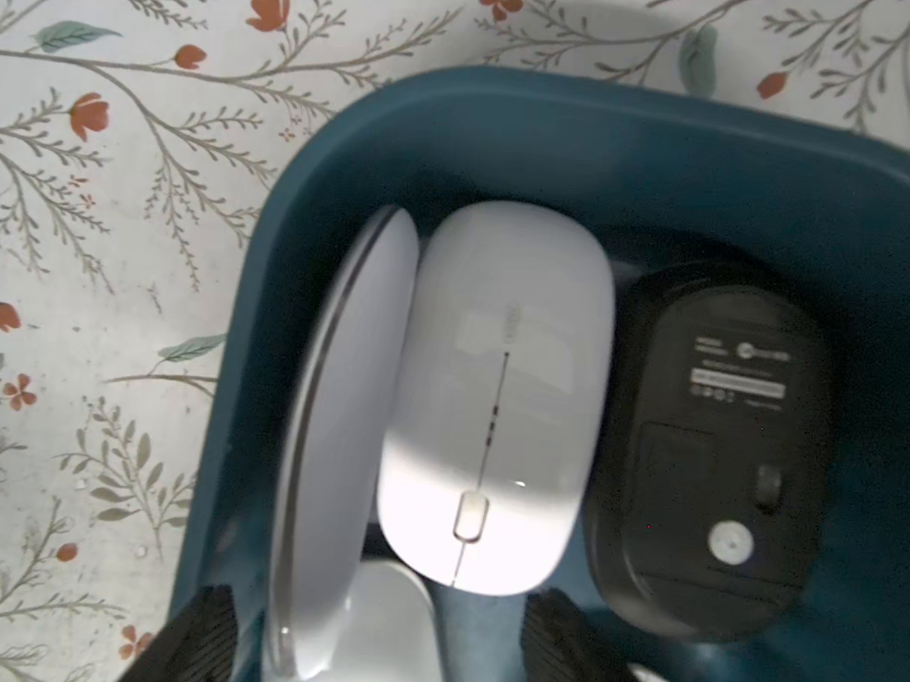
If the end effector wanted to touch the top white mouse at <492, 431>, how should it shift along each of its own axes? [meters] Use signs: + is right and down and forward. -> [0.027, -0.006, 0.046]
